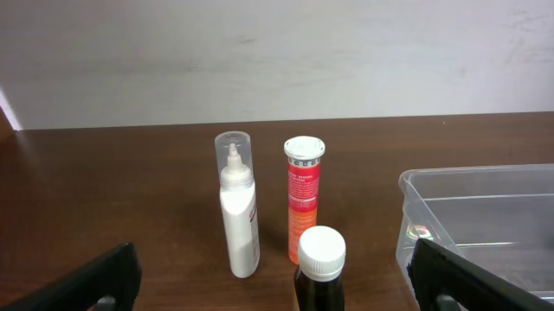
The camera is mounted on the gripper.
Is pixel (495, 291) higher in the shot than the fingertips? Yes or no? no
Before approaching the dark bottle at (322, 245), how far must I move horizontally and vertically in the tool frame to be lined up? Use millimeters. 29 to the right / 56 down
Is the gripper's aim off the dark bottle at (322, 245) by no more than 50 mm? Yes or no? no
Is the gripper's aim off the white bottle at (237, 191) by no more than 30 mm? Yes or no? no
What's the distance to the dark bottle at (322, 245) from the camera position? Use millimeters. 176
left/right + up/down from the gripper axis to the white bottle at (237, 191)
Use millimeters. 34 to the left / 62 down
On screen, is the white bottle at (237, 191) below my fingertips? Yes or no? no
